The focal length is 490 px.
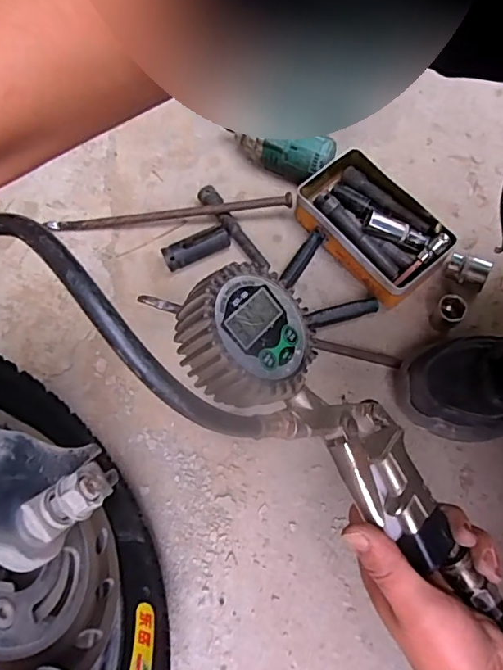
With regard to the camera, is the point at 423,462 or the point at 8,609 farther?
the point at 423,462

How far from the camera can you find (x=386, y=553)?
0.25 m

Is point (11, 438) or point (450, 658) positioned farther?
point (11, 438)

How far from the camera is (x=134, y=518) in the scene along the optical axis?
1.477 feet

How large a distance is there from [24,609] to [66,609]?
29 mm

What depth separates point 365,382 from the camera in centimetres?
53.7

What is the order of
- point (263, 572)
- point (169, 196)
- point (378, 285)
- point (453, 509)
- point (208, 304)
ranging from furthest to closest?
point (169, 196) > point (378, 285) > point (263, 572) > point (453, 509) > point (208, 304)

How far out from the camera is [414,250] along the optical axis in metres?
0.57

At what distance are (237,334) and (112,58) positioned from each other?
0.13 meters

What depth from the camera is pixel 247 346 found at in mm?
246

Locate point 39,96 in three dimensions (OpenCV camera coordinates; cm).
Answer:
(-7.8, -8.8, 18.7)

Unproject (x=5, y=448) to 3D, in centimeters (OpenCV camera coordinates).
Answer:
(-14.7, 6.8, 30.2)

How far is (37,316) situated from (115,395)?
0.13 meters

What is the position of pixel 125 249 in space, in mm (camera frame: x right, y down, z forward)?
(-149, -103, 599)

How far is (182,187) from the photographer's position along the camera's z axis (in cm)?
62.7

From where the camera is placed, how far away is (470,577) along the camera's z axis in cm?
29.1

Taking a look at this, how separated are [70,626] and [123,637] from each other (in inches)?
3.64

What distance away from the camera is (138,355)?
0.20m

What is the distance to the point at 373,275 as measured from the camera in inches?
21.32

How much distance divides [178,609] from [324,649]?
0.14 meters

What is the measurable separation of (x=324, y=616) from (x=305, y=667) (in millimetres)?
44

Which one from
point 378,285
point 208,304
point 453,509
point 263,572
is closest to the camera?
point 208,304

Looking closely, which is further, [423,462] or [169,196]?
[169,196]
